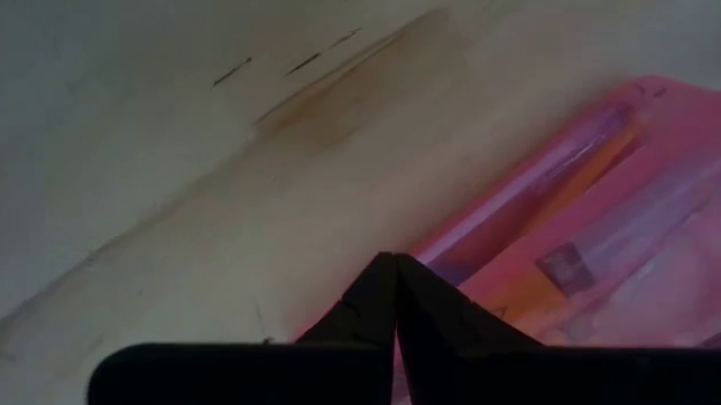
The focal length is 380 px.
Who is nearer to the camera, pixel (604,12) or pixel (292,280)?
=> I'd say pixel (604,12).
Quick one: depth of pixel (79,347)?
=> Pixel (79,347) sits about 15.4 cm away.
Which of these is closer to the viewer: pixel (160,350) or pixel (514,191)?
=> Pixel (160,350), it seems.
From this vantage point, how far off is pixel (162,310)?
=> Looks like 15.3 cm.
